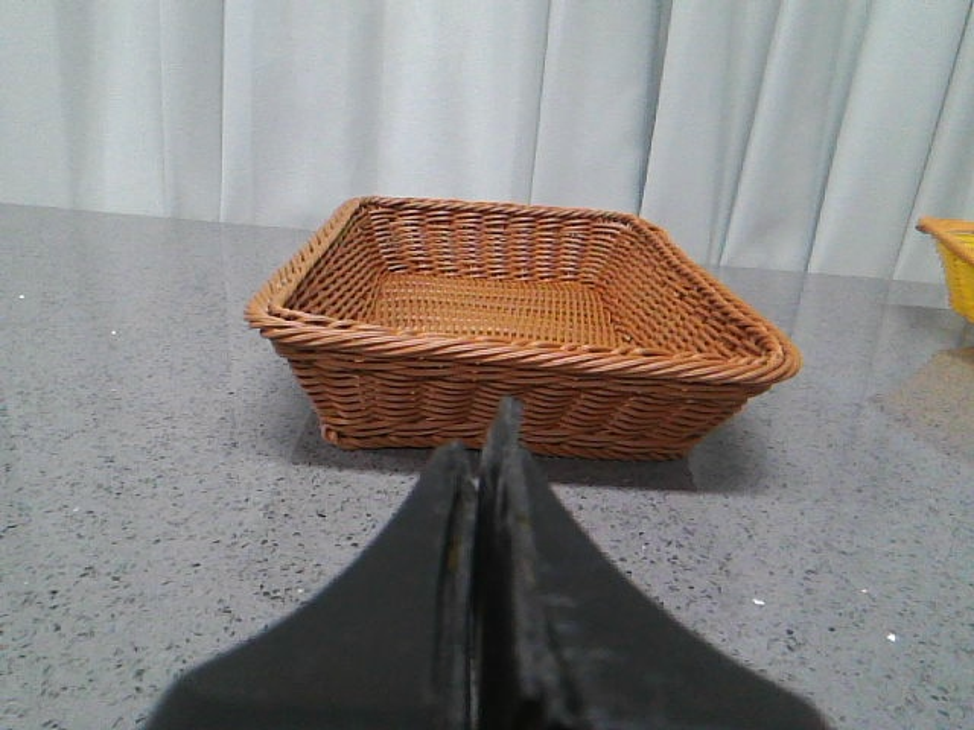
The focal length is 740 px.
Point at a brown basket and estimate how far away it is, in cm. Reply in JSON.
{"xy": [420, 311], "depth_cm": 51.9}
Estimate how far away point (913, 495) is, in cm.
35.3
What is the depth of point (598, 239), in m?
0.614
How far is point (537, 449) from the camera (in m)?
0.345
